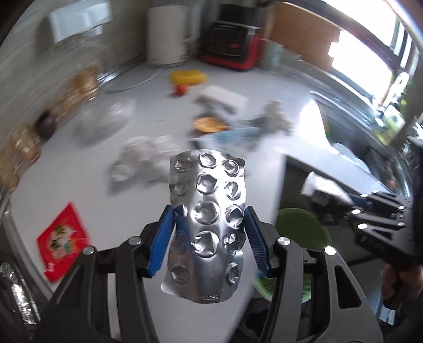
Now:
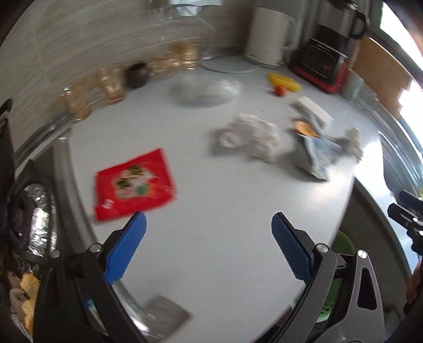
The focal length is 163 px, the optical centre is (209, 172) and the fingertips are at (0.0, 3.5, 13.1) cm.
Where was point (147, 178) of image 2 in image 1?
[69, 234]
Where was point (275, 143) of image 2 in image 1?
[171, 156]
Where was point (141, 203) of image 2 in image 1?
[70, 260]
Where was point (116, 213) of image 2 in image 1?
[59, 274]
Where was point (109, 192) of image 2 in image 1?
[48, 256]
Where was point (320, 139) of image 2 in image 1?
[228, 130]
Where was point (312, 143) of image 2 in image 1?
[216, 140]
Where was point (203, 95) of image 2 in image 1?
[100, 128]
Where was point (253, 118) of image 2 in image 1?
[140, 139]
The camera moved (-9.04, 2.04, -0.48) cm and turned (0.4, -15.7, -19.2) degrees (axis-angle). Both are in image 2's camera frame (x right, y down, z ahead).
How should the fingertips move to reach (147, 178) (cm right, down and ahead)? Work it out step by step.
Match in image 1: (69, 234)
Lens distortion: too large to triangulate
Depth by eye ≈ 21.8 cm
Right of the camera ≈ -8.7 cm
Down from the camera ≈ 0.8 cm
Offset = (right, down, depth) − fingertips = (-8.7, 0.8, 21.8) − (0.0, 3.5, 13.1) = (-8.7, -2.7, 8.7) cm
Between the fingers? no
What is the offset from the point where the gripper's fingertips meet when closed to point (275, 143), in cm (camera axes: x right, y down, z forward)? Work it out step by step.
Match in image 1: (171, 156)
Lens distortion: too large to triangulate
Depth by eye ≈ 24.4 cm
Right of the camera ≈ 10.6 cm
Down from the camera ≈ -4.7 cm
Offset = (right, down, depth) − fingertips = (10.6, -4.7, 24.4) − (0.0, 3.5, 13.1) = (10.6, -8.2, 11.3) cm
Between the fingers? no
